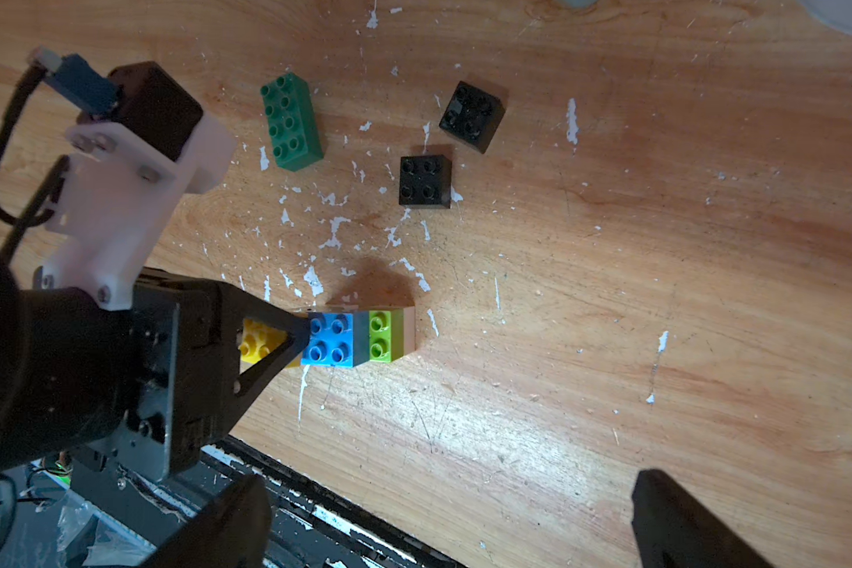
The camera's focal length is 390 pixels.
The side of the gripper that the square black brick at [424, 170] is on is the left.
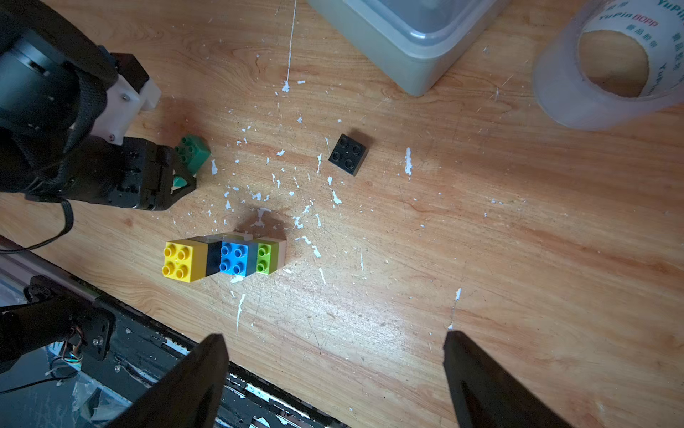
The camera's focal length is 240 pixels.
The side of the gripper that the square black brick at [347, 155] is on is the right.
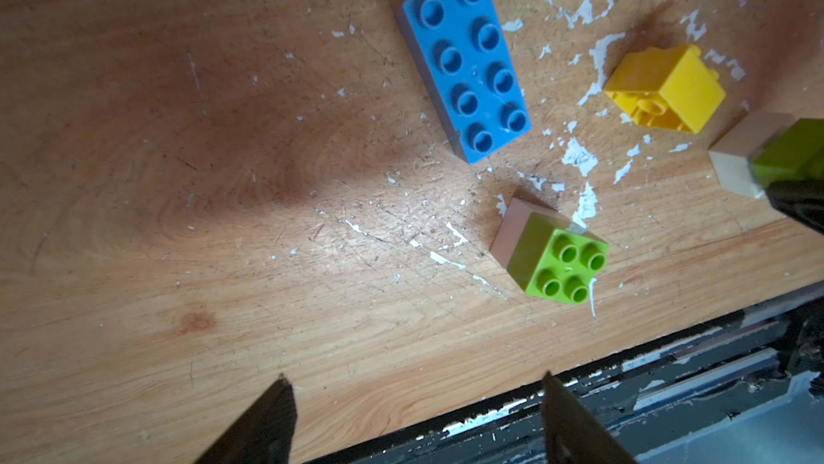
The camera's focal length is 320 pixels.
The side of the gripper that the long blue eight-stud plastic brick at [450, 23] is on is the right.
